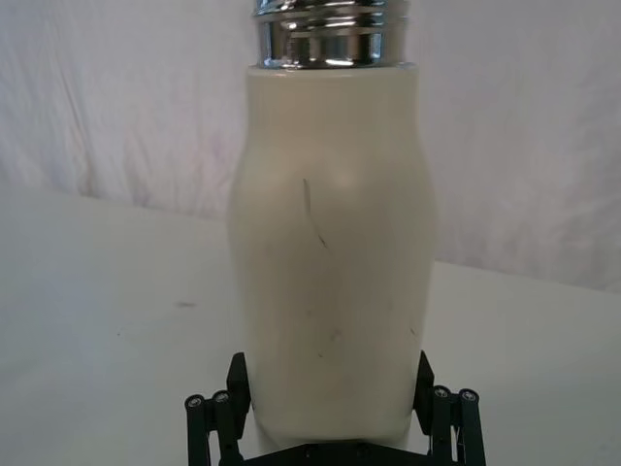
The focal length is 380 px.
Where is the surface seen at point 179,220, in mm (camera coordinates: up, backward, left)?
(26, -538, 188)

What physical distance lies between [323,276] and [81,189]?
2.444 ft

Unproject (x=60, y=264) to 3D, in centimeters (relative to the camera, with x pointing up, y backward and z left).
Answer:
(-2.9, -43.1, 28.7)

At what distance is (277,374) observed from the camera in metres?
0.14

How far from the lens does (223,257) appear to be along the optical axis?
435 millimetres

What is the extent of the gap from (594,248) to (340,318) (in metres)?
0.38

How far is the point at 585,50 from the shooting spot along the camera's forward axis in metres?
0.32

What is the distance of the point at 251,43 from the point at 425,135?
0.23 m

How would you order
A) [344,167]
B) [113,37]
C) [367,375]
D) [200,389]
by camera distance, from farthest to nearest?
[113,37], [200,389], [367,375], [344,167]

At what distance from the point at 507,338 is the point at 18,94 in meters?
0.83

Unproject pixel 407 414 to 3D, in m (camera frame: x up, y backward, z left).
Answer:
(-0.069, -0.150, -0.037)

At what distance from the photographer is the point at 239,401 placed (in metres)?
0.15

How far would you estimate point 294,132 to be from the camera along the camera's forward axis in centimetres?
10.3

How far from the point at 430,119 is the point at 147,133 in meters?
0.42

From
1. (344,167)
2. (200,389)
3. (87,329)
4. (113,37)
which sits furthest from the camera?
(113,37)

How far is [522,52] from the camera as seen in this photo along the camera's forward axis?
343mm

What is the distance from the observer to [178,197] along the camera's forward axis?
1.999ft

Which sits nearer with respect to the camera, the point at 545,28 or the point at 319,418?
the point at 319,418

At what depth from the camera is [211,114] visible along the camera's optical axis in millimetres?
515

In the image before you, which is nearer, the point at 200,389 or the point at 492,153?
the point at 200,389

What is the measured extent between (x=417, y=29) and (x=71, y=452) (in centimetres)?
43.5

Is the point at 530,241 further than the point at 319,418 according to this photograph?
Yes

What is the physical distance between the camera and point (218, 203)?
57.8 cm
